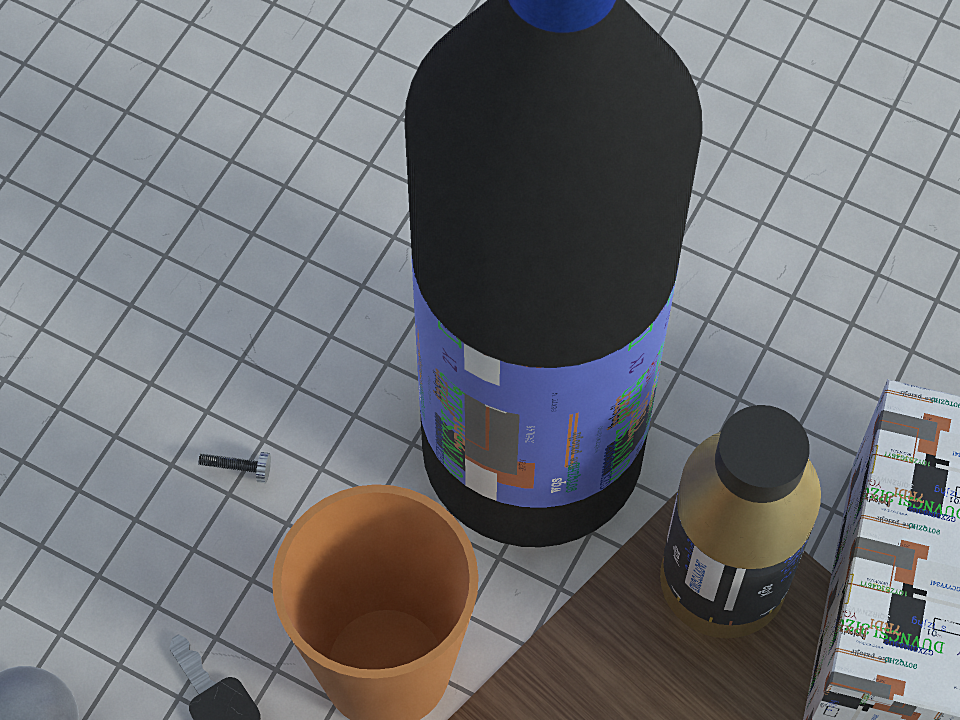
### From the camera, how far is the spot at <485, 639>?
30.4 inches

### Is it the cup located at <377, 598> or the spot at <571, 354> that's farther from the camera?
the cup located at <377, 598>

### Is the bottle located at <740, 523> more than 50 inches from where the picture was taken?
nope

### Along the viewing direction, how far away is the bolt located at <240, 464>?
31.4 inches

### For the spot at <458, 76> and the spot at <957, 715>, whose distance to the camera is larger?
the spot at <957, 715>

